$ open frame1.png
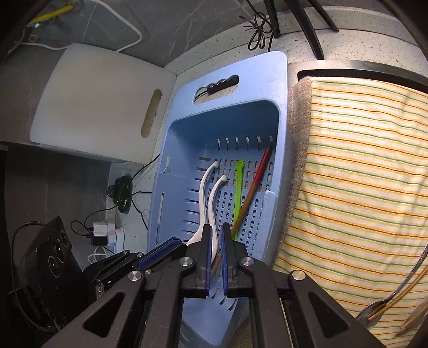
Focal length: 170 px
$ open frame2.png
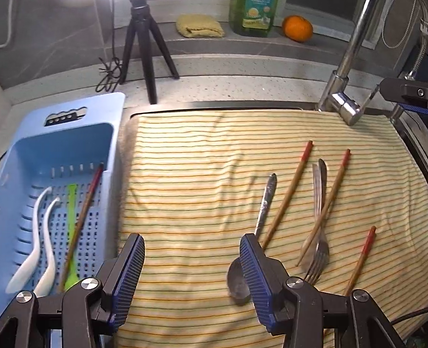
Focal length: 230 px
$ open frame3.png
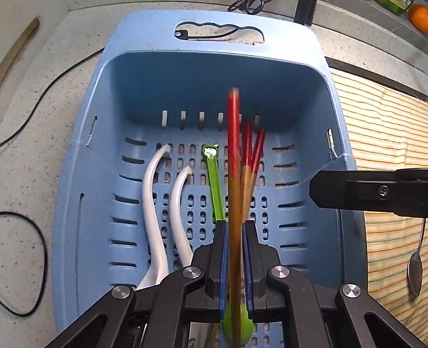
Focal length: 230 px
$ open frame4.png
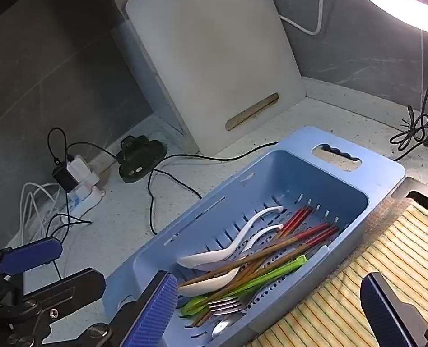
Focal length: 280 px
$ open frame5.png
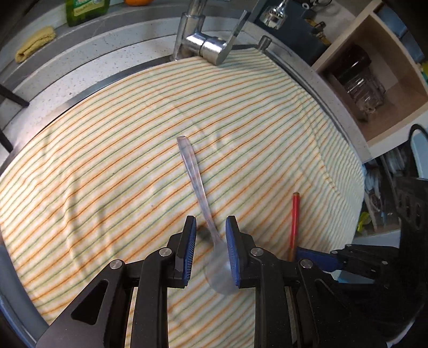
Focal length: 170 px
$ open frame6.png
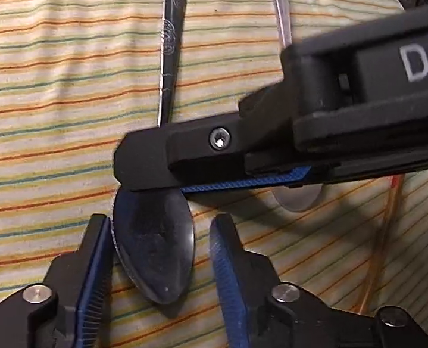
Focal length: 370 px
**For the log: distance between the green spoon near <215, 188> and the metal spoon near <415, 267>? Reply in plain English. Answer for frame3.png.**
Measured point to point, the green spoon near <215, 188> and the metal spoon near <415, 267> are 233 millimetres apart.

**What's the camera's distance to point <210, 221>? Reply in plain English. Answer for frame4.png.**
The distance from the camera to point <210, 221> is 381 millimetres.

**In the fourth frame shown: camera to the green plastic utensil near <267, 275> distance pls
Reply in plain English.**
Seen from the camera, the green plastic utensil near <267, 275> lies at a depth of 319 millimetres.

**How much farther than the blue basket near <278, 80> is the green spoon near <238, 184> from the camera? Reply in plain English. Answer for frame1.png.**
From the camera, the green spoon near <238, 184> is more distant than the blue basket near <278, 80> by 105 millimetres.

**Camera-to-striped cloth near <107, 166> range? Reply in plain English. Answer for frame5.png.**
The striped cloth near <107, 166> appears at a camera distance of 126 millimetres.

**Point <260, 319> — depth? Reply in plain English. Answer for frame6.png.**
Point <260, 319> is at a depth of 77 millimetres.

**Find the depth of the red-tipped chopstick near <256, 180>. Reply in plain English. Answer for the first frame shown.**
The camera's distance to the red-tipped chopstick near <256, 180> comes out to 196 millimetres.

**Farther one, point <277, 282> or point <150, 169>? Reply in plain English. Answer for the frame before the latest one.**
Between point <150, 169> and point <277, 282>, the one that lies farther from the camera is point <150, 169>.

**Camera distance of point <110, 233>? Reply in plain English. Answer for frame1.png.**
Along the camera's viewing axis, point <110, 233> is 489 millimetres out.

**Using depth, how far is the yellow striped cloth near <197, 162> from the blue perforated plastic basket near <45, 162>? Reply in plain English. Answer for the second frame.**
Measured point to point, the yellow striped cloth near <197, 162> and the blue perforated plastic basket near <45, 162> are 232 millimetres apart.

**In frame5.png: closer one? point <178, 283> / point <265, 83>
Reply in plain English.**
Weighing point <178, 283> against point <265, 83> for camera distance, the nearer is point <178, 283>.

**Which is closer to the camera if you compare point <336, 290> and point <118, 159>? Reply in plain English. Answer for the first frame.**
Between point <336, 290> and point <118, 159>, the one closer to the camera is point <336, 290>.

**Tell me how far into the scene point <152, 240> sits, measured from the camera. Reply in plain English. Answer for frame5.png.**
Looking through the camera, point <152, 240> is about 120 millimetres away.

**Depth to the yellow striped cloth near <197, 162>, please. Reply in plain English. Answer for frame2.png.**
The camera is separated from the yellow striped cloth near <197, 162> by 299 millimetres.

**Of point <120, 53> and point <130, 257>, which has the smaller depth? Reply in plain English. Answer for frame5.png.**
From the camera's viewpoint, the closer of point <120, 53> and point <130, 257> is point <130, 257>.

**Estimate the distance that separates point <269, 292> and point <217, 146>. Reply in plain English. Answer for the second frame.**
The direct distance between point <269, 292> and point <217, 146> works out to 257 millimetres.

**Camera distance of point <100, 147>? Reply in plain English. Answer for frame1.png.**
By my estimate, point <100, 147> is 316 millimetres from the camera.

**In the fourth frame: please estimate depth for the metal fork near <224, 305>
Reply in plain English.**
The depth at the metal fork near <224, 305> is 312 millimetres.

